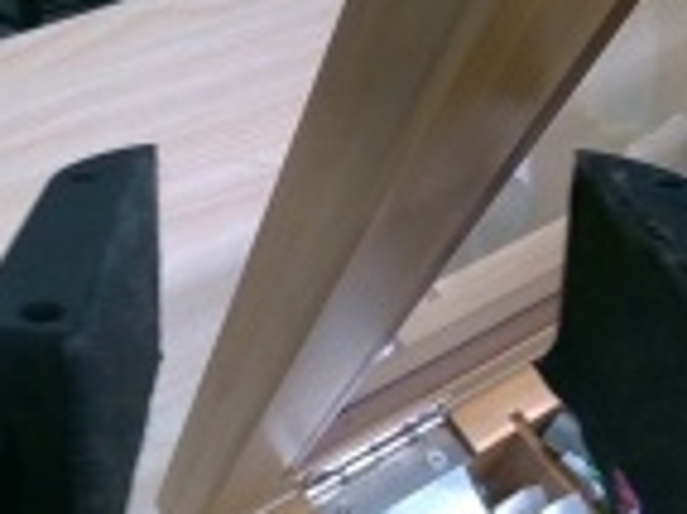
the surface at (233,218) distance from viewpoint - 35.4 centimeters.
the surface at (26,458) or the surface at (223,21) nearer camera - The surface at (26,458).
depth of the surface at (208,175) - 36.5 centimeters.
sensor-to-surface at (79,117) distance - 37.0 centimeters.
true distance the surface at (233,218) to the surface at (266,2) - 11.6 centimeters.
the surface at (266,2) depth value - 42.4 centimeters.
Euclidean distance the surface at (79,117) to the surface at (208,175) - 5.3 centimeters.
